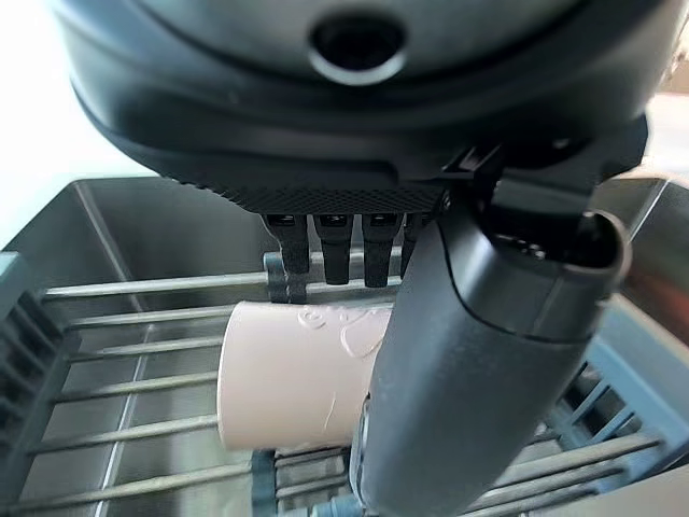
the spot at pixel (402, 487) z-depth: 8.8 centimeters
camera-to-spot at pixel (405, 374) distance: 7.9 centimeters
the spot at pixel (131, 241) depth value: 33.7 centimeters
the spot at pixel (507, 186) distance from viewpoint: 6.0 centimeters
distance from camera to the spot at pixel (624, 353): 17.9 centimeters
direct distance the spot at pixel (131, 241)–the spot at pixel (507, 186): 38.4 centimeters
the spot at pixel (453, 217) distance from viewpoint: 6.6 centimeters
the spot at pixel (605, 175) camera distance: 6.2 centimeters
